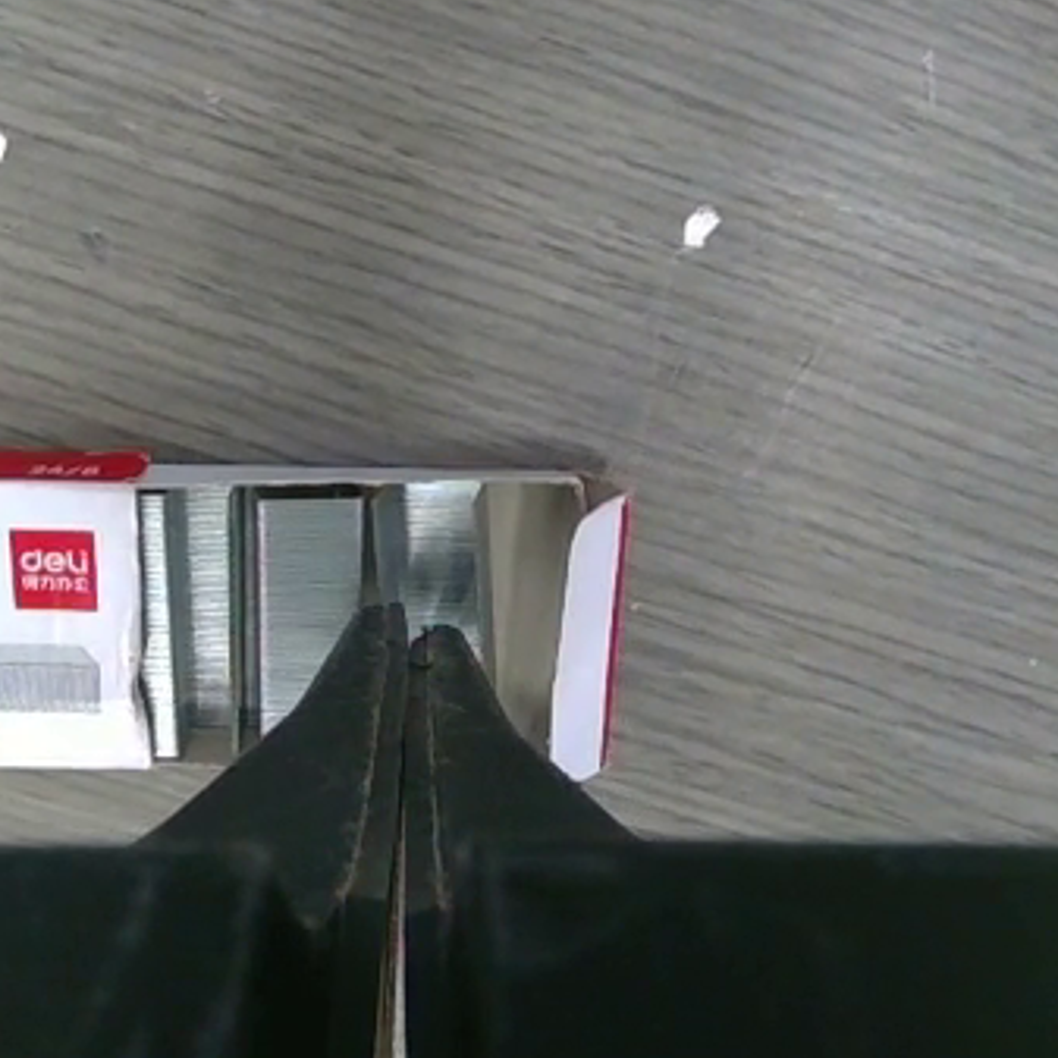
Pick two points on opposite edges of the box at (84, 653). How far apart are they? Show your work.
Physical span: about 4.0 cm
Edge pixels: (83, 767), (88, 453)
Span in pixels = sqrt((88 - 83)^2 + (767 - 453)^2) = 314 px
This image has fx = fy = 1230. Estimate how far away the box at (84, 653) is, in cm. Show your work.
Depth = focal length * physical span / span in pixels = 1230 * 4.0 / 314 = 15.7 cm
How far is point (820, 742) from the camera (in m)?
0.165
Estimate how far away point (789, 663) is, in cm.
16.1
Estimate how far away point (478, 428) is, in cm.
15.0
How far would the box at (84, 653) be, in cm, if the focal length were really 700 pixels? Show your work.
Depth = focal length * physical span / span in pixels = 700 * 4.0 / 314 = 8.9 cm
